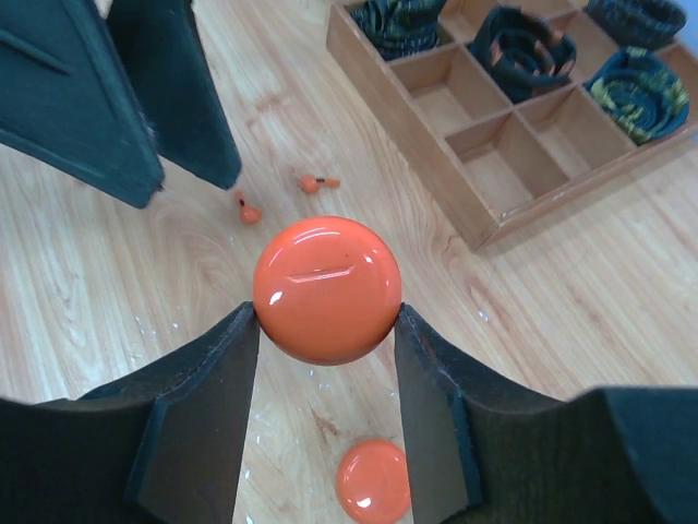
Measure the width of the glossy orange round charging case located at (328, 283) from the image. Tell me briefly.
Maybe 4.7 cm.
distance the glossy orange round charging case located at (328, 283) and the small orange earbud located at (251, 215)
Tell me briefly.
approx 21.0 cm
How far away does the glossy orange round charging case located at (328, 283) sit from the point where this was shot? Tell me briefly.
13.2 cm.
